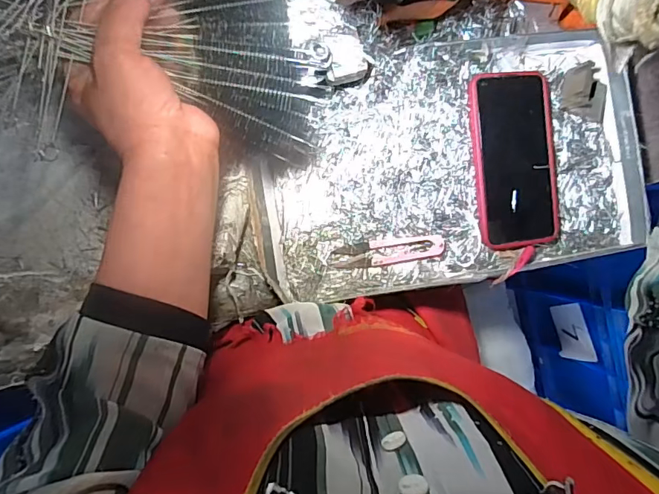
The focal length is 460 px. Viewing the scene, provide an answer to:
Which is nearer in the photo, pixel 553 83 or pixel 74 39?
pixel 74 39

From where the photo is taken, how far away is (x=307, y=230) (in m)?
0.414

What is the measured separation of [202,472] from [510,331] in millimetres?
509

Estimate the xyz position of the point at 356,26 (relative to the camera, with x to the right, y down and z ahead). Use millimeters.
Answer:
(21, -170, 346)

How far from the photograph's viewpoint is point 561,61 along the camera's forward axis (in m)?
0.440

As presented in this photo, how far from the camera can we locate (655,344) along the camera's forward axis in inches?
12.39

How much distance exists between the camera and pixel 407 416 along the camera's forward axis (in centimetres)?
25.8

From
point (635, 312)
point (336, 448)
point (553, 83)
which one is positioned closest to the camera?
point (336, 448)

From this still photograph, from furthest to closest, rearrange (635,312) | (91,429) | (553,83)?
(553,83), (635,312), (91,429)

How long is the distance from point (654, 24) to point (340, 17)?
0.208 m

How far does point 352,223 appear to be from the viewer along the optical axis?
416 millimetres

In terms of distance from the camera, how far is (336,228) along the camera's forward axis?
1.364ft

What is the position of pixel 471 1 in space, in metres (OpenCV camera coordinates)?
(0.139, -0.240, 0.431)

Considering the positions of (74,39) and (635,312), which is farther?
(635,312)

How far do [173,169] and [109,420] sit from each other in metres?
0.144

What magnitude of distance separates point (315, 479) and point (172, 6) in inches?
11.55

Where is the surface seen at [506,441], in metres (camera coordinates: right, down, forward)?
(0.085, 0.092, 0.220)

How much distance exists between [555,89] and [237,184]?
0.322m

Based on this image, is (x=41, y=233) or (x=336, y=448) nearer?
(x=336, y=448)

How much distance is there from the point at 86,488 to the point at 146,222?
139 millimetres

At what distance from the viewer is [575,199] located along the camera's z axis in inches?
17.46

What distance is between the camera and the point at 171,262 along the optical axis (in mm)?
287

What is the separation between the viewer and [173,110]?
0.275 meters
